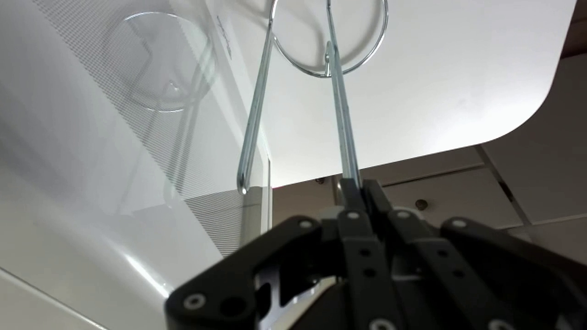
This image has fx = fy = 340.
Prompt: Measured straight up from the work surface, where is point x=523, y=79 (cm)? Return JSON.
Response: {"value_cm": 0.0}

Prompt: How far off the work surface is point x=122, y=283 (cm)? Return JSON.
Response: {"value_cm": 30.3}

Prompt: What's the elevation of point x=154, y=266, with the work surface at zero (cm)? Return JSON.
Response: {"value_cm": 29.3}

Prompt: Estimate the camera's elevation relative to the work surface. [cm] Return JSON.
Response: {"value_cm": 36.8}

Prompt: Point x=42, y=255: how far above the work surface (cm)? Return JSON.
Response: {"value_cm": 30.5}

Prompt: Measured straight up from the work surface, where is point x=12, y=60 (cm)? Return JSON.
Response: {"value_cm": 27.8}

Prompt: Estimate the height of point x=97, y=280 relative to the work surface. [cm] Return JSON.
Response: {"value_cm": 30.4}

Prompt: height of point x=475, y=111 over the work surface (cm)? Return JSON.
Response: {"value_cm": 0.0}

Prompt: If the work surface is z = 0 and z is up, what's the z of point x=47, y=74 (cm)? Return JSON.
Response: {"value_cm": 27.1}

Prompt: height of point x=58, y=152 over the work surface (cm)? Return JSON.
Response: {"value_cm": 28.8}

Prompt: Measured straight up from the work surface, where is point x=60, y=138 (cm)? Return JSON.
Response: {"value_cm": 28.4}

